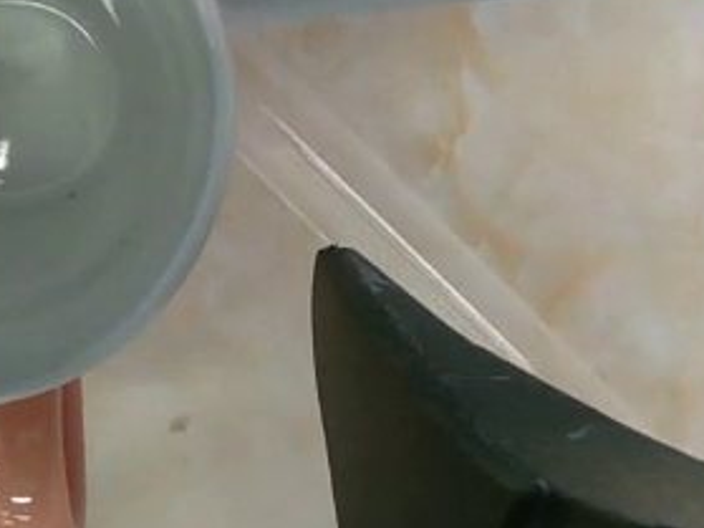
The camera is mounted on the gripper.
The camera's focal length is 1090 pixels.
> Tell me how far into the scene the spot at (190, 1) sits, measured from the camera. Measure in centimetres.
14.2 cm
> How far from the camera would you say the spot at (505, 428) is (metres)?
0.090 m
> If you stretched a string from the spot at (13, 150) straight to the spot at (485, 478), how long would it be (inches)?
6.6 in
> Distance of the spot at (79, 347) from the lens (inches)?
5.8 in
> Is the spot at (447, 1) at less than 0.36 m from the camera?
yes
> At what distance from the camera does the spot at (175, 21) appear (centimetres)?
14.7 cm
